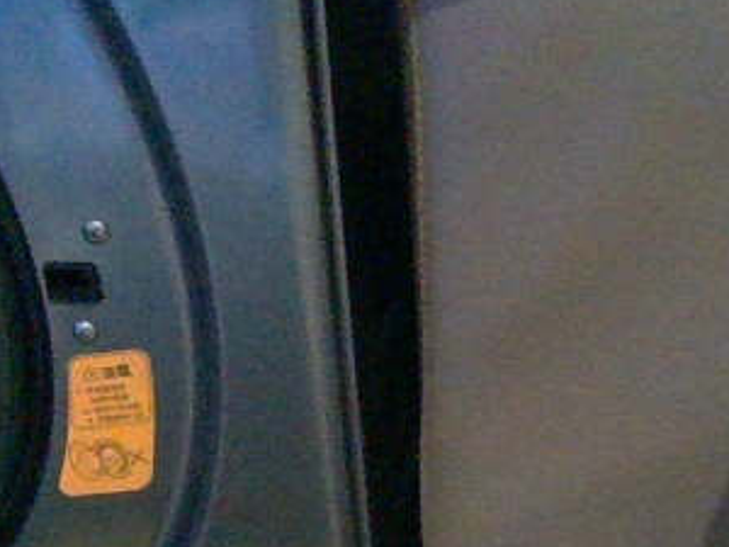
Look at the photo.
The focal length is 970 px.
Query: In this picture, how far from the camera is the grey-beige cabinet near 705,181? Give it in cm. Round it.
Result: 32 cm
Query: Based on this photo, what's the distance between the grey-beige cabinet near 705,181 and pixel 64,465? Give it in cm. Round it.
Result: 26 cm
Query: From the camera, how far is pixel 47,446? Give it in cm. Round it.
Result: 38 cm
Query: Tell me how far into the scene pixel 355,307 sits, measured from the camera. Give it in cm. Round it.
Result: 36 cm
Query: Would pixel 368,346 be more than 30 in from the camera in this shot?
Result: no
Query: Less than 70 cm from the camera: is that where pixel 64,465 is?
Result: yes
